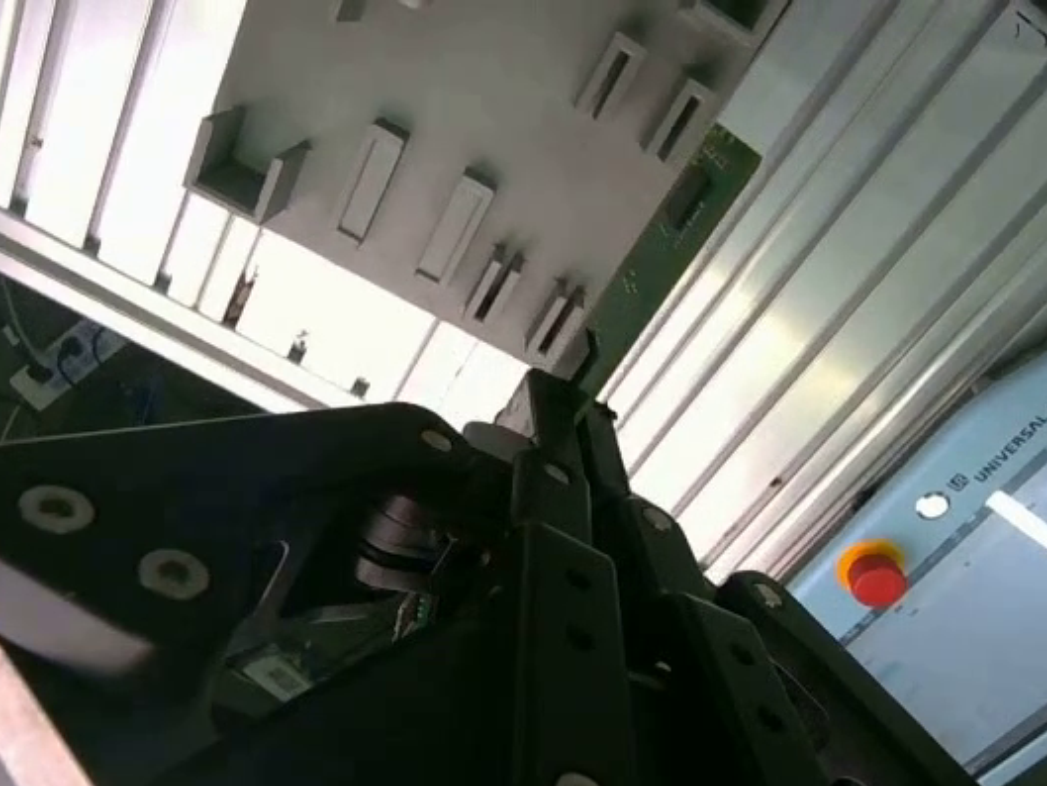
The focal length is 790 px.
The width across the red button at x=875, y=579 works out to 3.1 cm.
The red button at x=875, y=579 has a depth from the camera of 42.8 cm.
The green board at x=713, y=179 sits 15.7 cm from the camera.
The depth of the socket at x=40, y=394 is 138.0 cm.
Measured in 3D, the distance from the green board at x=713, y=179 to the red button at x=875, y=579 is 33.6 cm.
